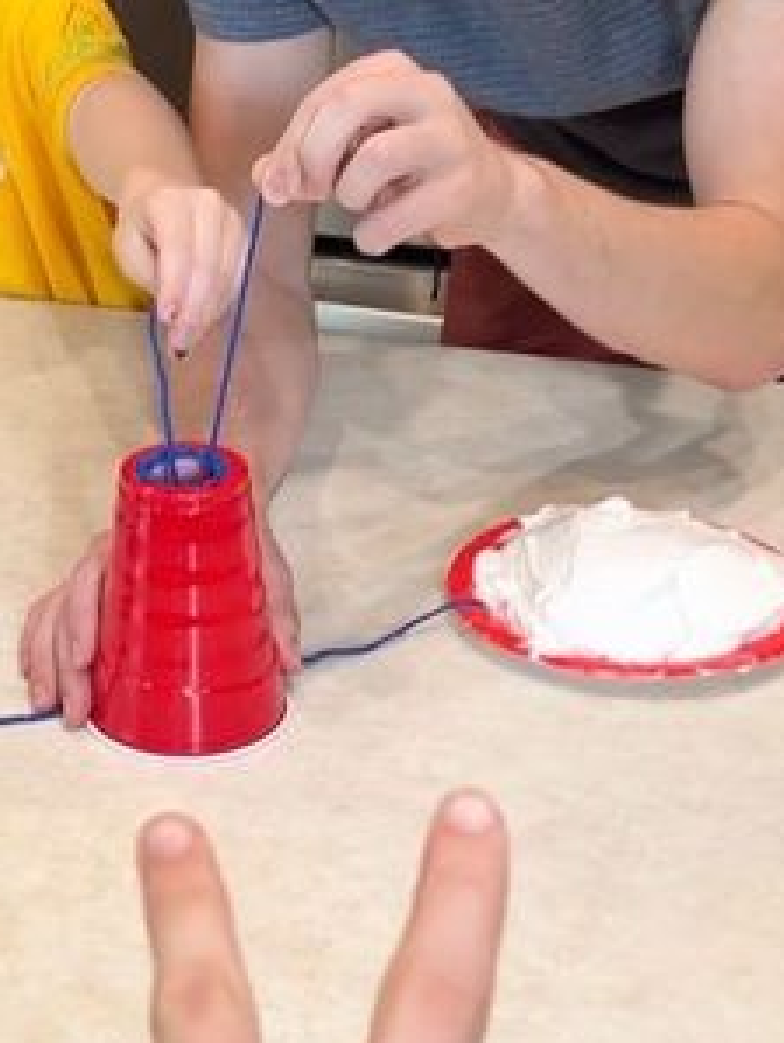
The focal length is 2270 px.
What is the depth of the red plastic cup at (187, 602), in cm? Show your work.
Endpoints: (187, 444), (187, 760)
Physical span ≈ 13.8 cm
Span in pixels = 760 - 444 = 316 px
Distance = focal length × physical span / span in pixels = 2270 × 13.8 / 316 = 99.1 cm
